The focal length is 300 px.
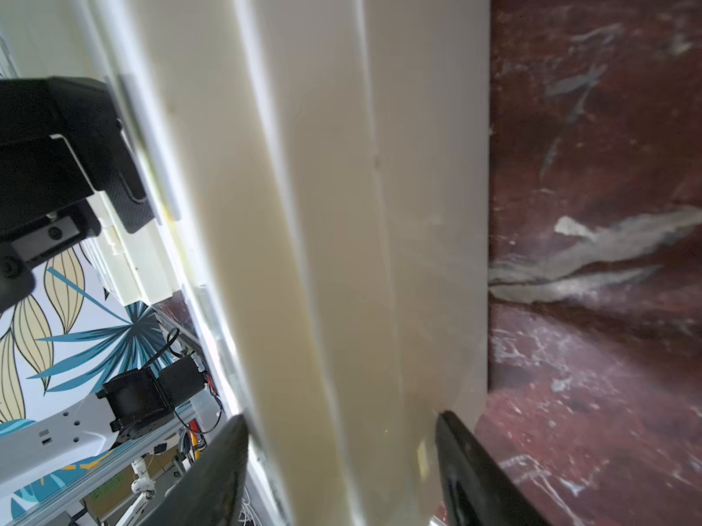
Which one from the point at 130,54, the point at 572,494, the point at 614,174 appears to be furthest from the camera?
the point at 572,494

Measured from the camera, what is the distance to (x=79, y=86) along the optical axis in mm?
119

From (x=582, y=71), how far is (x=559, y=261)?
53 mm

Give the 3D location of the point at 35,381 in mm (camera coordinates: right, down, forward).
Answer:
(-645, 225, 583)

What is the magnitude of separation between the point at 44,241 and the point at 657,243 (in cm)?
22.5

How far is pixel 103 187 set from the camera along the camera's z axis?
0.457 ft

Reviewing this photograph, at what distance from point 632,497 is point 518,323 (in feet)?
0.23

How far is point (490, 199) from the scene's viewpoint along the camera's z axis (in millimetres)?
110

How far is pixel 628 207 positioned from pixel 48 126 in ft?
0.70

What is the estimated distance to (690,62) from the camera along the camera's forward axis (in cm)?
7.1

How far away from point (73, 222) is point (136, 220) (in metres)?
0.03

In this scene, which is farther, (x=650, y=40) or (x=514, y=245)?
(x=514, y=245)

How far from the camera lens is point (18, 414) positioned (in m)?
0.58

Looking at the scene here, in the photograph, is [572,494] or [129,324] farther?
[129,324]

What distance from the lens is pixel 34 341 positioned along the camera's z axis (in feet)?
1.87

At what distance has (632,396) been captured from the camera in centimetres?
10.3

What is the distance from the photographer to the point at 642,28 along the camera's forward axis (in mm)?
73

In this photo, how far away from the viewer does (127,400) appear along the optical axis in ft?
1.33

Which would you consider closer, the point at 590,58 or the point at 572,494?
the point at 590,58

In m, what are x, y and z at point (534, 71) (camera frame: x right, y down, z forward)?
(0.054, -0.053, 0.089)

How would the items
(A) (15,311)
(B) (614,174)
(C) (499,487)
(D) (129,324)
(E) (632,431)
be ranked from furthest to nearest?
(D) (129,324) → (A) (15,311) → (E) (632,431) → (B) (614,174) → (C) (499,487)

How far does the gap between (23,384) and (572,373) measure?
893mm

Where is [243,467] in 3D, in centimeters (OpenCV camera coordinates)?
(-2.9, 5.2, 8.0)
